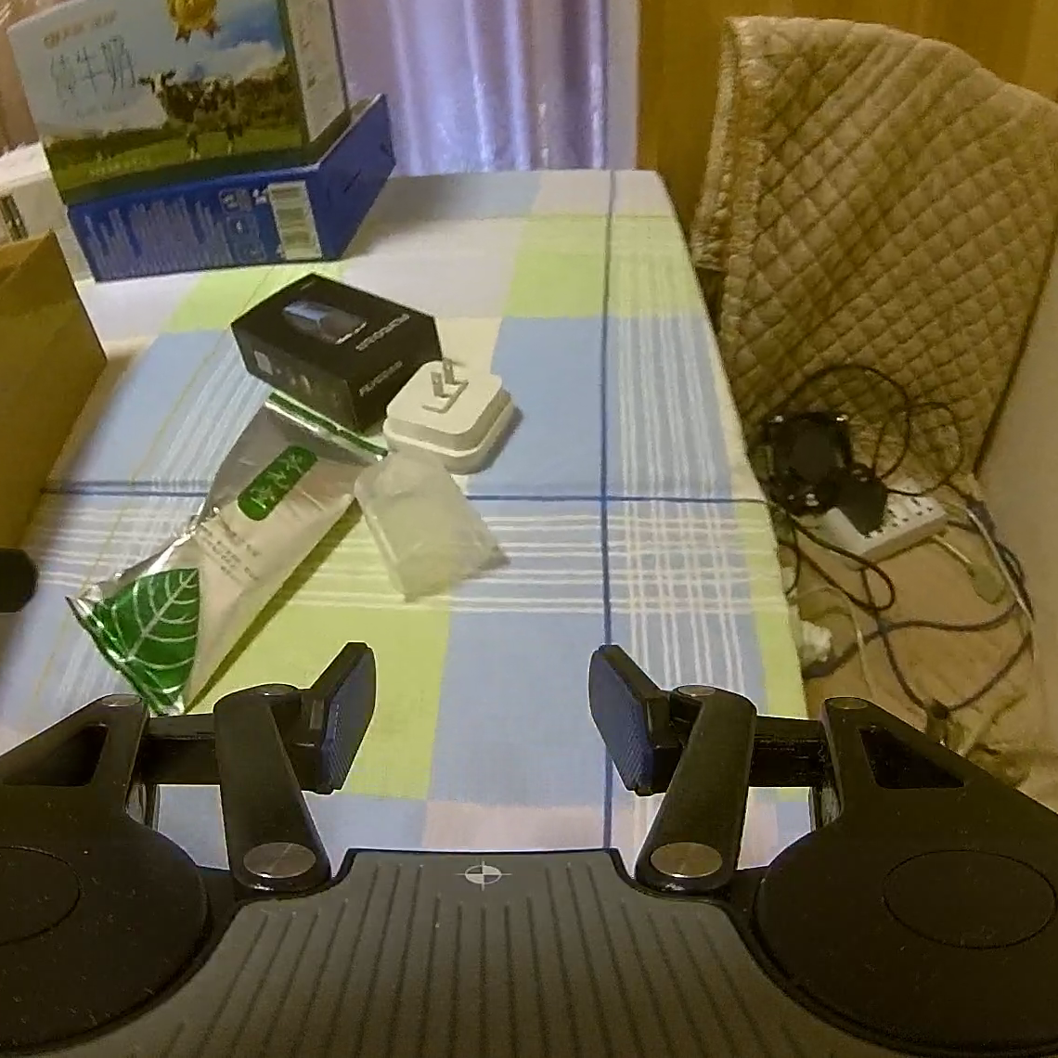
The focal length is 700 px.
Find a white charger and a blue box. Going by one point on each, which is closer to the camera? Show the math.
White charger: pixel (449, 410), depth ≈ 39.0 cm
Blue box: pixel (300, 213), depth ≈ 54.2 cm
Compare the depths: 39.0 < 54.2
Closer to the camera: white charger
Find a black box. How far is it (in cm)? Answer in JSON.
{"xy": [341, 347], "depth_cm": 41.4}
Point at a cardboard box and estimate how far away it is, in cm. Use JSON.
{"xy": [192, 67], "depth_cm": 44.6}
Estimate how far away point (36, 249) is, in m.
0.402
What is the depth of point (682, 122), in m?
0.616
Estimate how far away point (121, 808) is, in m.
0.060
